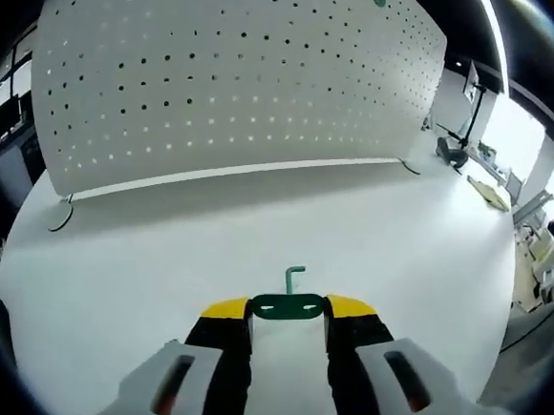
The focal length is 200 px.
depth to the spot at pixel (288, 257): 0.18 m
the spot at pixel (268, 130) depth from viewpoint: 0.25 m
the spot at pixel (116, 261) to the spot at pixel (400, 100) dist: 0.49 m
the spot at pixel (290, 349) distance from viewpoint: 0.12 m
